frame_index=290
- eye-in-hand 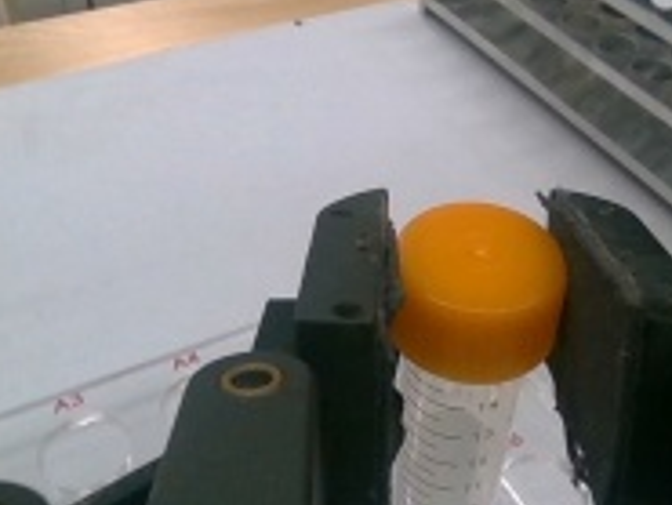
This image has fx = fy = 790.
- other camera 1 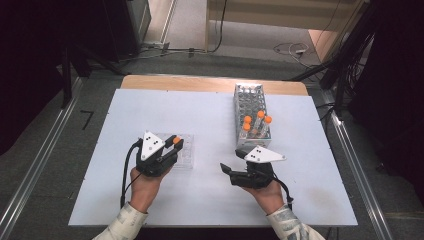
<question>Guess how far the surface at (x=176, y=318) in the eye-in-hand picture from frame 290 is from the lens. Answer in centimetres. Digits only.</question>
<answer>27.3</answer>
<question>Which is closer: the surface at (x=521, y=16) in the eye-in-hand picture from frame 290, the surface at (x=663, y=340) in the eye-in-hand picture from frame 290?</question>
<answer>surface at (x=663, y=340) in the eye-in-hand picture from frame 290</answer>
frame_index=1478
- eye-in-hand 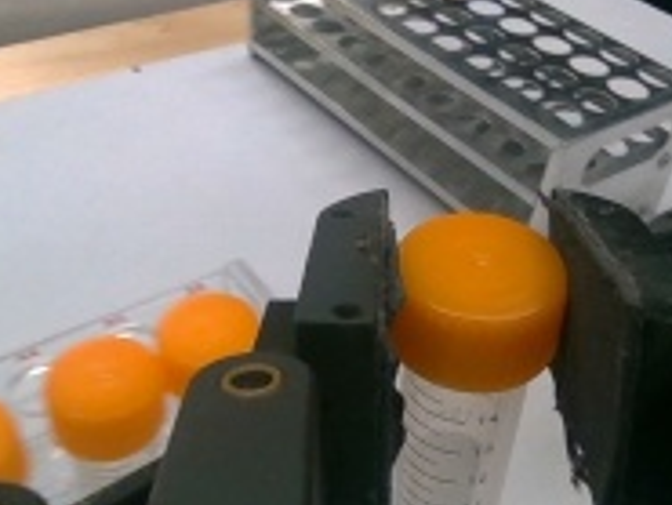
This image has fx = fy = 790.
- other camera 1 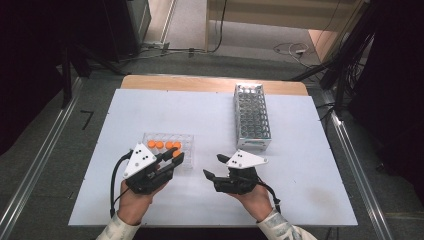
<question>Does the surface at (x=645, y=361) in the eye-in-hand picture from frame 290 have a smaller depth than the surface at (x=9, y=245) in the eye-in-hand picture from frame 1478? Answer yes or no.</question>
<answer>Yes</answer>
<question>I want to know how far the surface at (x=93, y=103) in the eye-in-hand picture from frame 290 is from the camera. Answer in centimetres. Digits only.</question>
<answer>37.0</answer>
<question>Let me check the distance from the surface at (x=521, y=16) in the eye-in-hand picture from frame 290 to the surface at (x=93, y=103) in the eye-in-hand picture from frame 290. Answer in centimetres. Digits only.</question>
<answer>20.1</answer>
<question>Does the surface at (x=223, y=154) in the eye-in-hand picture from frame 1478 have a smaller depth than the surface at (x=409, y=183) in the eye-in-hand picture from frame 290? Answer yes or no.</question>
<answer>No</answer>
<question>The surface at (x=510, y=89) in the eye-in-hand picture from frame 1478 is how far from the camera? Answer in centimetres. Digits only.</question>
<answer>33.6</answer>
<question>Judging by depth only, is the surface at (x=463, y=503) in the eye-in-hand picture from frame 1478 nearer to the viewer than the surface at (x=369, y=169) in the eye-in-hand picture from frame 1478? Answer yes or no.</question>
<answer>Yes</answer>
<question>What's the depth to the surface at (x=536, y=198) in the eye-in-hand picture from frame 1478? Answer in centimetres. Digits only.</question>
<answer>32.9</answer>
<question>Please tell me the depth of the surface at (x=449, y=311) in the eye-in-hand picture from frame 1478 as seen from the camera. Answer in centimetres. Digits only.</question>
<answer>9.5</answer>
